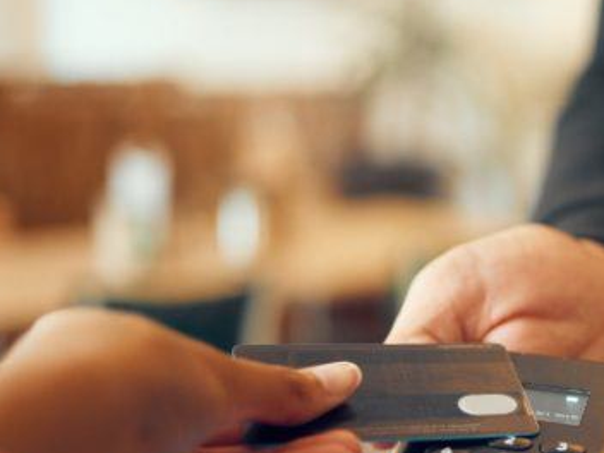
The longest side of the dark blue credit card @ (x=407, y=392) is approximately 0.081m.
